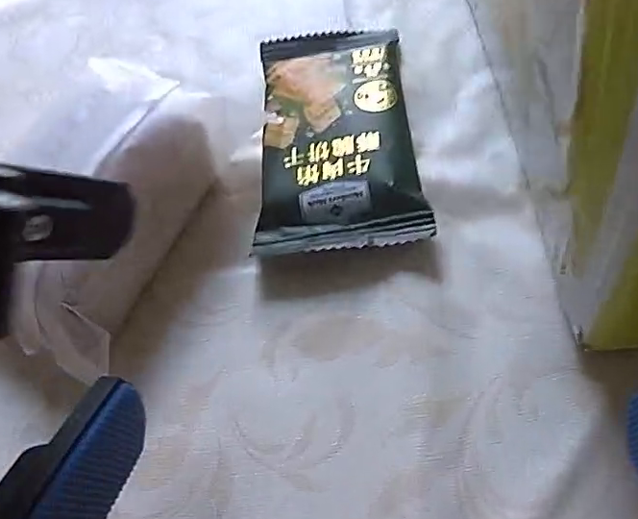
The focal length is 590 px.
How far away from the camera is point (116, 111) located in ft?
0.55

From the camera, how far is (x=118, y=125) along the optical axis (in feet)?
0.54

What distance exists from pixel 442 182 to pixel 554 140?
54 mm

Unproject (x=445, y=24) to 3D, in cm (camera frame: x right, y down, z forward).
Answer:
(4.9, -9.4, 21.9)

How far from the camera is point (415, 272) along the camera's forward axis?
0.537ft

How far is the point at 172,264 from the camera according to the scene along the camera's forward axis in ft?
0.58

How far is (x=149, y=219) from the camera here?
0.541ft

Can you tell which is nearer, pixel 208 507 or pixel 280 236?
pixel 208 507

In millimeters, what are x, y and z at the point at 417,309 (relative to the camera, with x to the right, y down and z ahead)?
(27, 14, 158)

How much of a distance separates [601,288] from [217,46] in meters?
0.18

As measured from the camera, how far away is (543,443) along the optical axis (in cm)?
13.3

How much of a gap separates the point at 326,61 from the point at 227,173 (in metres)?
0.05

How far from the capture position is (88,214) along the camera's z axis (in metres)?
0.12

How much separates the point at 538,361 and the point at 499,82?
99mm

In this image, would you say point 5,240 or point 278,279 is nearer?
point 5,240

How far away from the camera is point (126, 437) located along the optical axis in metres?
0.11

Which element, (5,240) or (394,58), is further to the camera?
(394,58)

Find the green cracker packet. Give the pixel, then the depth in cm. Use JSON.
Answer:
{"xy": [339, 144], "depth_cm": 18.0}
